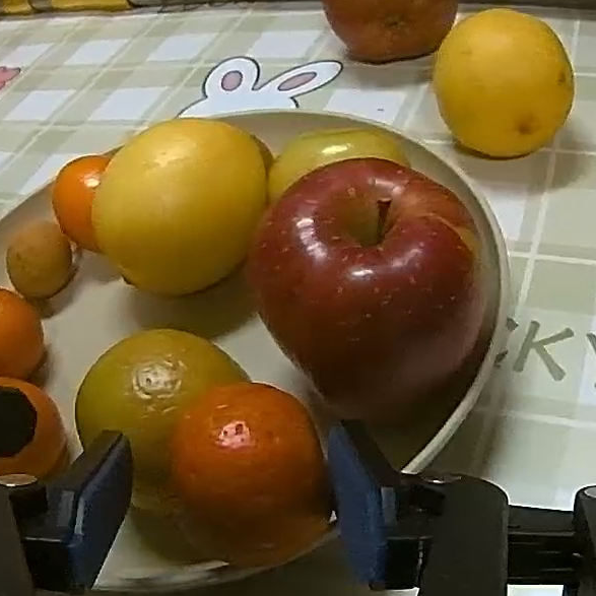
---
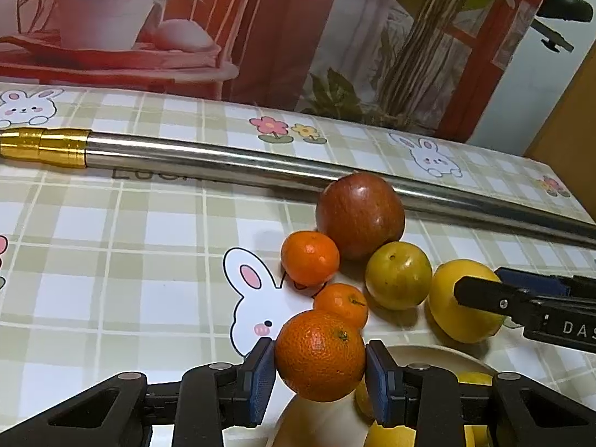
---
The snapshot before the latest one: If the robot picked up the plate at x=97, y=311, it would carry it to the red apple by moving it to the right in the frame.
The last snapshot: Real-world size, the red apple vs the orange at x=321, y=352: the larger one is the red apple.
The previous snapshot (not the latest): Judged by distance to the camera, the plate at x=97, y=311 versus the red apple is farther.
